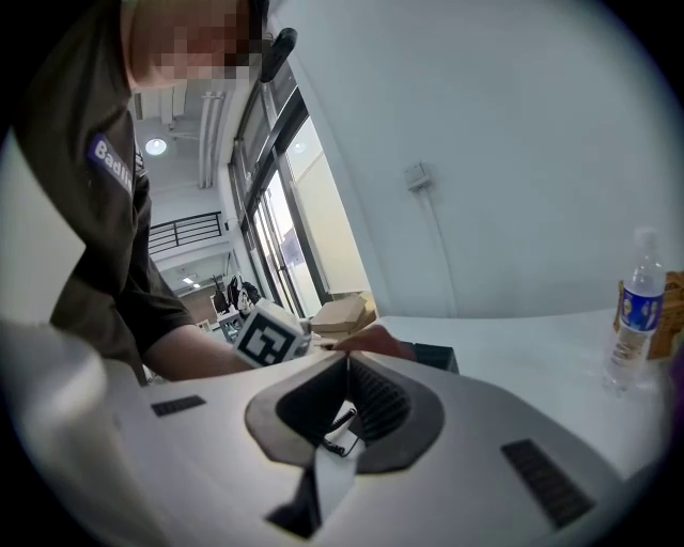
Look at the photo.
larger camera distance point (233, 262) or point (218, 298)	point (233, 262)
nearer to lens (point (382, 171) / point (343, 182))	point (382, 171)
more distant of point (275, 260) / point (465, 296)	point (275, 260)
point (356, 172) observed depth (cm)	65.8
